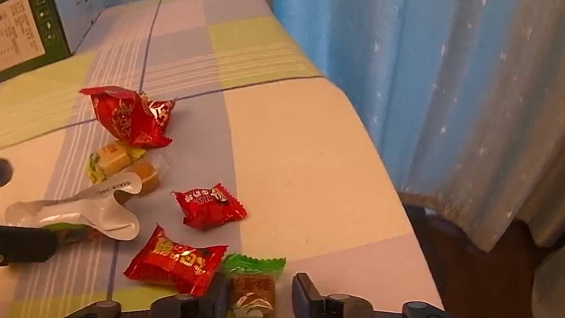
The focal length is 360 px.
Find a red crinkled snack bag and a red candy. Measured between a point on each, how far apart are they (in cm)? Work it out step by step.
Red crinkled snack bag: pixel (121, 110), depth ≈ 22.5 cm
Red candy: pixel (206, 209), depth ≈ 19.8 cm
Gap across the image ≈ 9.1 cm
Depth gap = 22.5 - 19.8 = 2.7 cm
Distance = sqrt(gap across the image^2 + depth gap^2) = sqrt(9.1^2 + 2.7^2) = 9.5 cm
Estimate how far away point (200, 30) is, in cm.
40.7
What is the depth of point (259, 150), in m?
0.25
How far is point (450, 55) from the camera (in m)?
0.69
